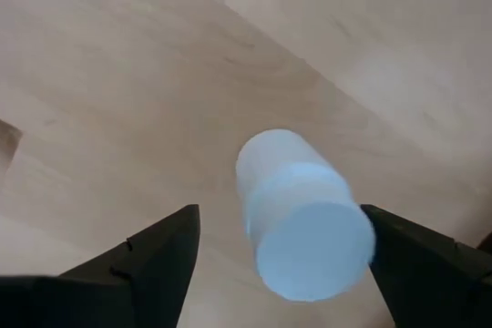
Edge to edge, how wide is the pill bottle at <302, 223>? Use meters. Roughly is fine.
0.03 meters
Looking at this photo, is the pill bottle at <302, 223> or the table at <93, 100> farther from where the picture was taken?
The table
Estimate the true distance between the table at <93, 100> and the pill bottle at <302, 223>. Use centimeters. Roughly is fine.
11 centimeters
